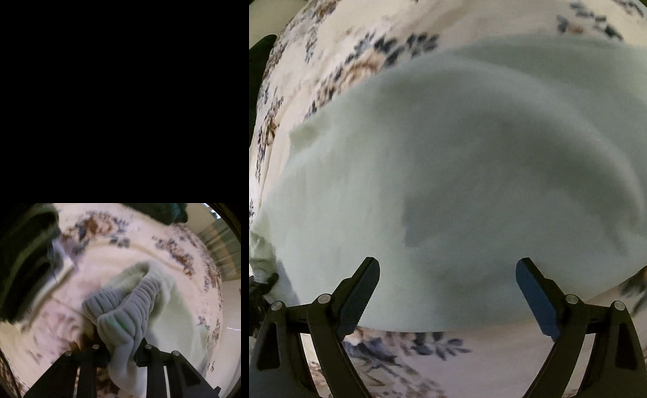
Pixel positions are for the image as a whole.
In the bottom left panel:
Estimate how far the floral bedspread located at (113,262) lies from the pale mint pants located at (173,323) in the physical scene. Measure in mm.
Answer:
209 millimetres
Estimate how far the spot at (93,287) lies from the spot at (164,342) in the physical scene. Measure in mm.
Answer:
202 millimetres
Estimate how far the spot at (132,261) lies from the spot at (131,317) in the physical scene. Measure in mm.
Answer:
161 millimetres
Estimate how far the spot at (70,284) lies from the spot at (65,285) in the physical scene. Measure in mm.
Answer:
10 millimetres
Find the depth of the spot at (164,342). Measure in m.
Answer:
0.194 metres
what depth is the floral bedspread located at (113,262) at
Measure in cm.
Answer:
18.2 centimetres
